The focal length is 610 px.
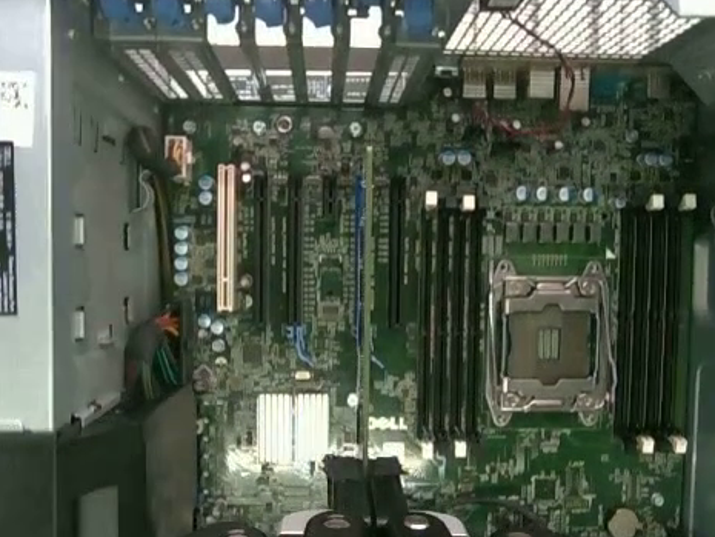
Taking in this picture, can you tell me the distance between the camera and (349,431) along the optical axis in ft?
1.225

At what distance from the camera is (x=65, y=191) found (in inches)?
9.15

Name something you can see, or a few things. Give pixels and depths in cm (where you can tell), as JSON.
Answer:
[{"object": "processor socket", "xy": [549, 343], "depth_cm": 37.7}, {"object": "ram", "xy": [363, 314]}]

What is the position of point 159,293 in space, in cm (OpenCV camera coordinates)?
(-12.0, 1.5, 36.1)

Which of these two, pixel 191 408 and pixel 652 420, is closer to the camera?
pixel 191 408

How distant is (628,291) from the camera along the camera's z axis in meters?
0.380

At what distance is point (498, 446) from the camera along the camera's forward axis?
0.379 meters

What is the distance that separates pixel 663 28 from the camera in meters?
0.298

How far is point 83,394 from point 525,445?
10.36 inches

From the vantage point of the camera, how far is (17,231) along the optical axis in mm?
219

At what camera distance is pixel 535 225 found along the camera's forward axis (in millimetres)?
375

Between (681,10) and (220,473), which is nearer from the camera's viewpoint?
(681,10)

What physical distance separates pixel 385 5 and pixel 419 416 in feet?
0.766

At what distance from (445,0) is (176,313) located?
0.216 metres

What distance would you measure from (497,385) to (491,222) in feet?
0.331

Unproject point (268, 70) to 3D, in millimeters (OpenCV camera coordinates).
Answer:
(-45, -99, 304)

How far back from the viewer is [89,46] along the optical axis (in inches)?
10.03

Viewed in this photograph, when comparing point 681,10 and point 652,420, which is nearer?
point 681,10
